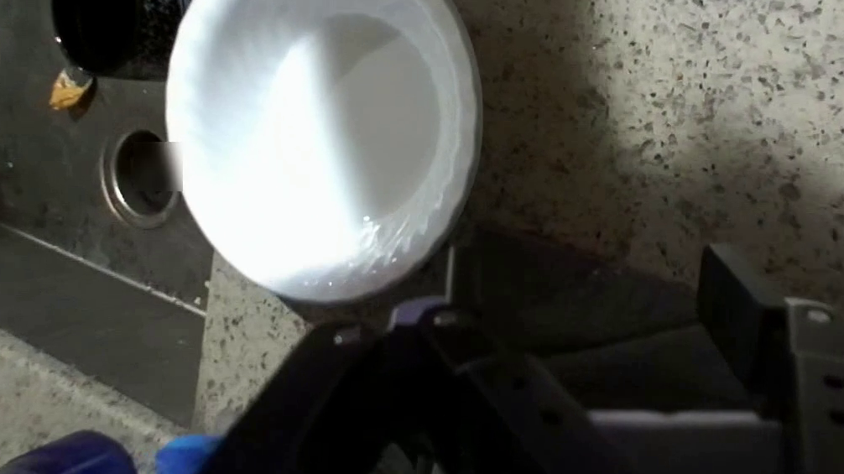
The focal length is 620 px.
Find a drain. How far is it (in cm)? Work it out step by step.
Location: (137, 171)
Endpoints: (126, 134), (150, 227)
Apparent span = sqrt((150 - 126)**2 + (227 - 134)**2) = 96 px
True span ~ 9.8 cm
Distance from the camera = focal length * true span / apparent span = 620 * 9.8 / 96 = 63.3 cm
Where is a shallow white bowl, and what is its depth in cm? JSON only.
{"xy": [323, 100], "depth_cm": 33.2}
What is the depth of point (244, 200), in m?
0.330
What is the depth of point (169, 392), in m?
0.461
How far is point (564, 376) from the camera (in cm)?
27.5
